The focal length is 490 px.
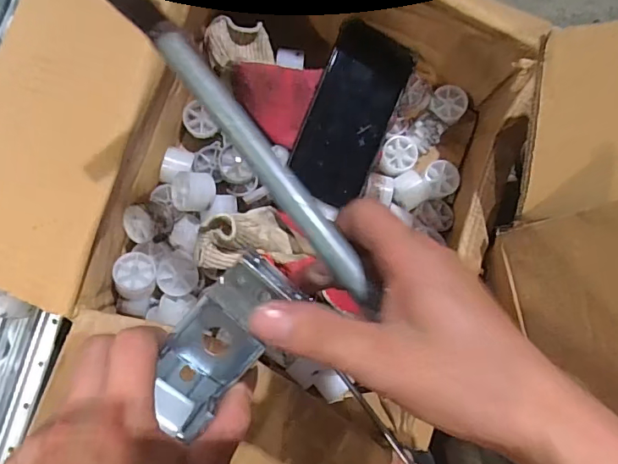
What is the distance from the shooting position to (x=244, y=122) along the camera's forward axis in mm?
248

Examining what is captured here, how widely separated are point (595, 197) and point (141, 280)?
36.0 centimetres

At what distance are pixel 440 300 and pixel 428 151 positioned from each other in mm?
327

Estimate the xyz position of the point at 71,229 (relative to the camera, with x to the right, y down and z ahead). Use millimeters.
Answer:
(-164, -1, 335)

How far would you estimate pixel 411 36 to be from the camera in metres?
0.450

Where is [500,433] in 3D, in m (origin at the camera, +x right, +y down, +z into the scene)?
(0.072, 0.076, 0.184)

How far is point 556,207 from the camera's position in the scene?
1.148 feet

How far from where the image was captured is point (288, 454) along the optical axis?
0.372 metres

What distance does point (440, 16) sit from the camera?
404mm

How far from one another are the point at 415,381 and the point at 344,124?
0.304 metres

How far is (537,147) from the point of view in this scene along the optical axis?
0.324 m

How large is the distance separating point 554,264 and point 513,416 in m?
0.173

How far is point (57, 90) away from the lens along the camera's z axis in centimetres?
35.3

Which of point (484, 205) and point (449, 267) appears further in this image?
point (484, 205)

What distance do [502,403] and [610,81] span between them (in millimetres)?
253

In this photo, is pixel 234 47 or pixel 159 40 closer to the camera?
pixel 159 40

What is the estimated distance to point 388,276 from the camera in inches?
8.58

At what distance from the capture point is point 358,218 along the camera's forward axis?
0.240 m

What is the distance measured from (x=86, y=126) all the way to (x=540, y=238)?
0.324 metres

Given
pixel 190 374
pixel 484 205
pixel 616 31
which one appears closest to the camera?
pixel 190 374

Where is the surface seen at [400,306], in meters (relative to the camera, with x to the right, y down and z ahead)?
(0.039, 0.032, 0.210)

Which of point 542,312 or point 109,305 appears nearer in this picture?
point 542,312

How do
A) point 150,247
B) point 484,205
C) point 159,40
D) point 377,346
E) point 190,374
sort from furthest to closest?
point 150,247
point 484,205
point 190,374
point 159,40
point 377,346
